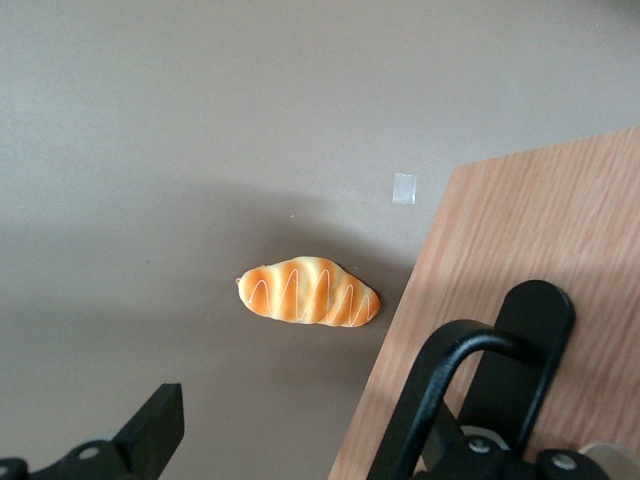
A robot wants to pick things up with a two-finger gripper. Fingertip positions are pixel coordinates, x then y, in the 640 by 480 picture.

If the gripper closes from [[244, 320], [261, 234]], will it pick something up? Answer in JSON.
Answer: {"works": false, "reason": "off_balance"}

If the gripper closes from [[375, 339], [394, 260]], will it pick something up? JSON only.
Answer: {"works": false, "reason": "slips"}

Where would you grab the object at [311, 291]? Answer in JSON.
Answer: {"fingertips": [[304, 331], [317, 245]]}

